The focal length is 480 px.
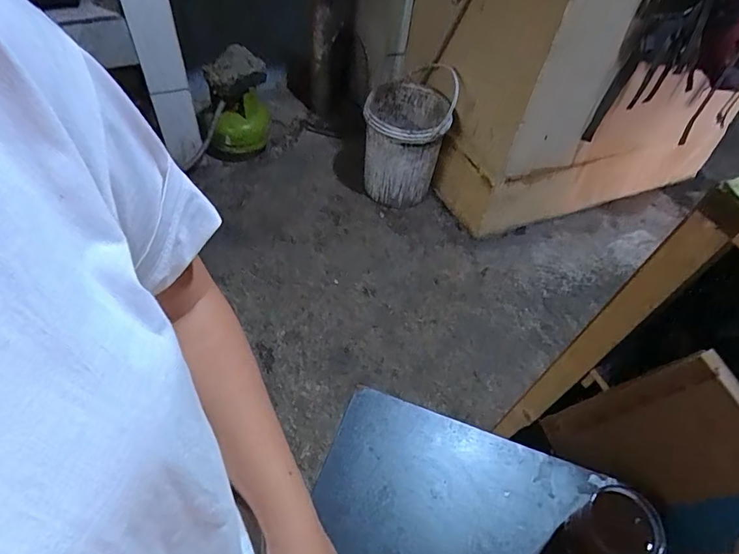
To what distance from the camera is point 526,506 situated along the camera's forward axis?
0.565 meters

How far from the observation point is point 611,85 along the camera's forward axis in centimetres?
169.3

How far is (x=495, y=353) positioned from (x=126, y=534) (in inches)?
54.74

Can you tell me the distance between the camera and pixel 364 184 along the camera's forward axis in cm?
179.9

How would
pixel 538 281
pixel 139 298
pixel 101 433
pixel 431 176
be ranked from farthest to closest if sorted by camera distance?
pixel 431 176 → pixel 538 281 → pixel 139 298 → pixel 101 433

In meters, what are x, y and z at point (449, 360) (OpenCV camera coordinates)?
(0.248, 0.260, 1.486)

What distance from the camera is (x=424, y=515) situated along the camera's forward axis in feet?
1.796

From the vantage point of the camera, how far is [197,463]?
246 millimetres

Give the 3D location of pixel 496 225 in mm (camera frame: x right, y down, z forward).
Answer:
(461, -189, 1744)

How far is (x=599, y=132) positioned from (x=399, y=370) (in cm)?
122.2

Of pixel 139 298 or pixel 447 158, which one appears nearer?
pixel 139 298

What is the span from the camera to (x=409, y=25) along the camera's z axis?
5.503 ft

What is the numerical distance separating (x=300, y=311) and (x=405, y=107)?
809 millimetres

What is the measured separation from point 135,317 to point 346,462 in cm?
41.7

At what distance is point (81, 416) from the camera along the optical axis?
186 mm

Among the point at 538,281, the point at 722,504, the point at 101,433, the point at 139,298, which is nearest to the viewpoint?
the point at 101,433

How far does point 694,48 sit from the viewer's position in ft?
4.643

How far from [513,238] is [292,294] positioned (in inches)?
34.18

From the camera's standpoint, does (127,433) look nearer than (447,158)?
Yes

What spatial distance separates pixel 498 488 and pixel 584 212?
5.418ft

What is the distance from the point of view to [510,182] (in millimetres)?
1652

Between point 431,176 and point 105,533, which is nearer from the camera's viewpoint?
point 105,533

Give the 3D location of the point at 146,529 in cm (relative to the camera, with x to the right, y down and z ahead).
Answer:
(-10.2, 11.6, 22.0)
